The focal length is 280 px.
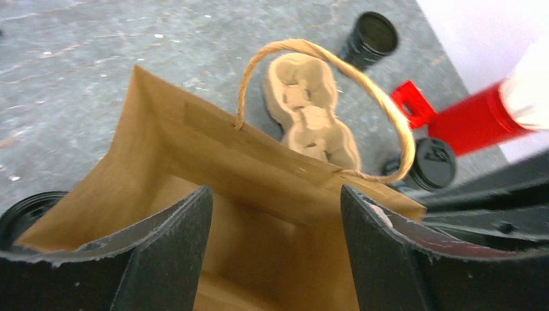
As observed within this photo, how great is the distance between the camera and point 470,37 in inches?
25.97

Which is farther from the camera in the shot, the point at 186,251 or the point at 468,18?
the point at 468,18

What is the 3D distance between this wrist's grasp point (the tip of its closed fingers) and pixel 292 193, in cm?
12.5

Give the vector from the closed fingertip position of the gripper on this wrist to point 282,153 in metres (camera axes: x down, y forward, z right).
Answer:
(-0.021, 0.044, 0.004)

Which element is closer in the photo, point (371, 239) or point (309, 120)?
point (371, 239)

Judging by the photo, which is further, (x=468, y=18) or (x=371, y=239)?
(x=468, y=18)

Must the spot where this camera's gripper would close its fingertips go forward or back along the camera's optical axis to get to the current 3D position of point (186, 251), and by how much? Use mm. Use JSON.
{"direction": "back", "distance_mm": 42}

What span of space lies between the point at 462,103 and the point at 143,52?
0.580 m

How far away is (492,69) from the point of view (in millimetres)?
643

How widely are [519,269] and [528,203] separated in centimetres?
20.5

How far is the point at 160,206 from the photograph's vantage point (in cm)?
35.6

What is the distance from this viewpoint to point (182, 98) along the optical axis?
0.174 m

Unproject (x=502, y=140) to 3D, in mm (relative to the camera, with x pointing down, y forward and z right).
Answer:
(-27, 493, 397)

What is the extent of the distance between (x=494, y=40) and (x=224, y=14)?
59.4 cm

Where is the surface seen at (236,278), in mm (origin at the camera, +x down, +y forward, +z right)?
(162, 371, -56)

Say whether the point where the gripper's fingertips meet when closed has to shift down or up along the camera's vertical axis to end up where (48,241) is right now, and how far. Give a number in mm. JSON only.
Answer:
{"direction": "down", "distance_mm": 24}

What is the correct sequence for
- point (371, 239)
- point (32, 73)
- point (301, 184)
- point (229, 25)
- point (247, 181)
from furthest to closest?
point (229, 25) > point (32, 73) > point (247, 181) > point (301, 184) > point (371, 239)

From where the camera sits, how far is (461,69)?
691 millimetres

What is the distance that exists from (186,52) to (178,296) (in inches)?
17.92

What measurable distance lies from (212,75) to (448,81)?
1.812ft

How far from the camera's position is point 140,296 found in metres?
0.072

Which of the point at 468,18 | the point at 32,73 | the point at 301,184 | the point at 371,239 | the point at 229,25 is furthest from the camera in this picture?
the point at 468,18

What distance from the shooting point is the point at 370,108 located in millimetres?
562

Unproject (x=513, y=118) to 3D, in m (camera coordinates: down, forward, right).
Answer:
(-0.062, 0.448, 0.379)

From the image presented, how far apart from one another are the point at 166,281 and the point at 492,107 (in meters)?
0.558

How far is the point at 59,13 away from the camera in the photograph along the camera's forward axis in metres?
0.428

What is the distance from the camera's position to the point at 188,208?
0.362 ft
